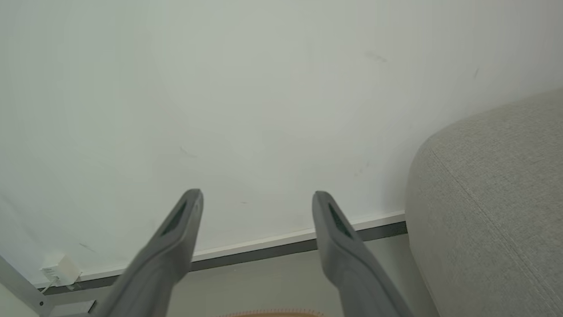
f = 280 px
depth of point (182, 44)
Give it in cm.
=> It's 51.6 cm away.
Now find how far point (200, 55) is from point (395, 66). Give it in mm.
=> Best guess: 354 mm.
